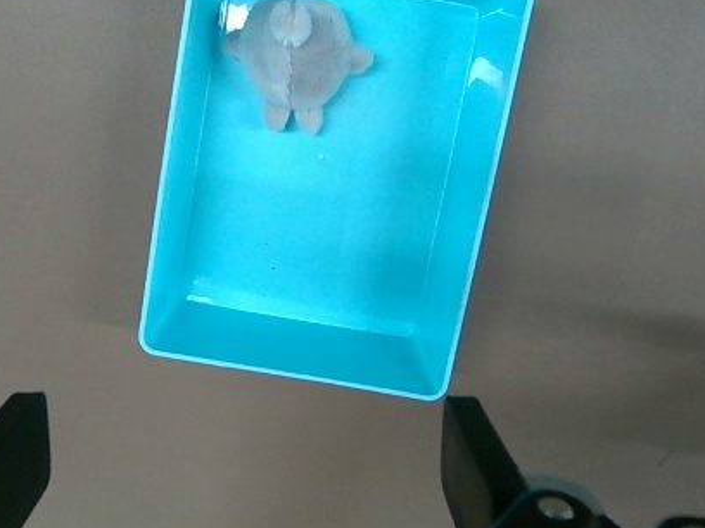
Prompt: In your own frame, how far and which ways do you need to move to touch the blue bin @ x=175, y=209? Use a full sentence.
Response: The arm brings its fingertips to the blue bin @ x=175, y=209 by translating the gripper 81 mm to the left, 6 mm up and 384 mm forward.

